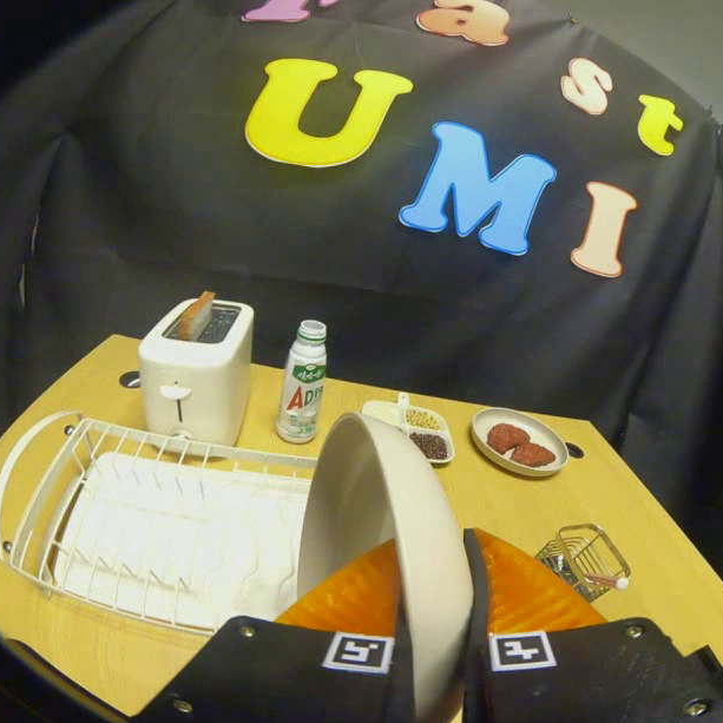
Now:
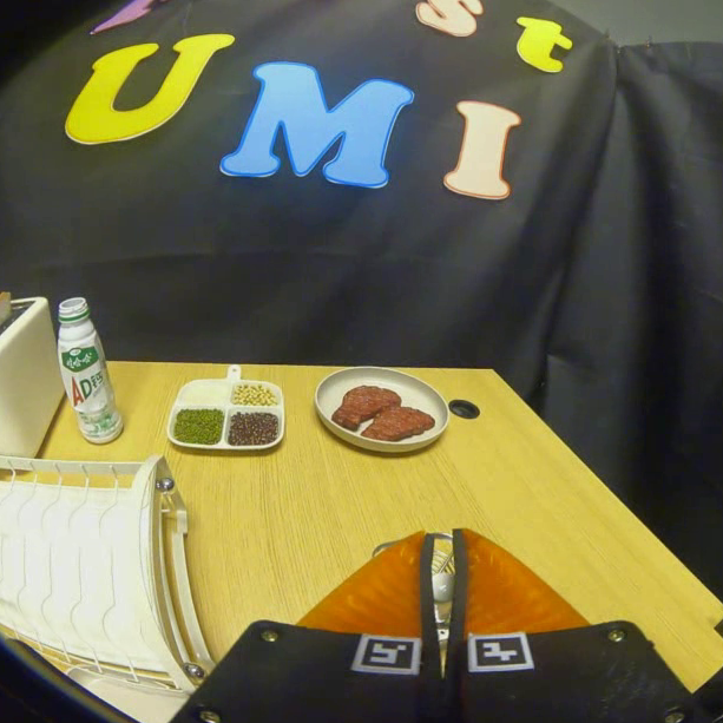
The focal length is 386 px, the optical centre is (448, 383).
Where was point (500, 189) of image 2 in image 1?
[614, 268]
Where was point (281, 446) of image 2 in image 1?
[451, 462]
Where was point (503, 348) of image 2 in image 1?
[594, 405]
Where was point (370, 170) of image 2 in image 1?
[516, 239]
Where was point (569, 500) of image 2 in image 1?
[647, 525]
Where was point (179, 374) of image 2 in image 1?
[352, 393]
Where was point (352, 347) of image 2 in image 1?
[477, 389]
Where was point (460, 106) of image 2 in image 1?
[590, 187]
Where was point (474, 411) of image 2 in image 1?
[580, 452]
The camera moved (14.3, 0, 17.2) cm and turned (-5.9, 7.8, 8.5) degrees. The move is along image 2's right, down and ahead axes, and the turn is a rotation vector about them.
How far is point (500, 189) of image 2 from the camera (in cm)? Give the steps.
In image 1: (614, 268)
Lens distortion: too large to triangulate
Estimated depth ≈ 81.9 cm
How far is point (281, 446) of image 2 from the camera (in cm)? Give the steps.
In image 1: (451, 462)
Lens distortion: too large to triangulate
Estimated depth ≈ 44.2 cm
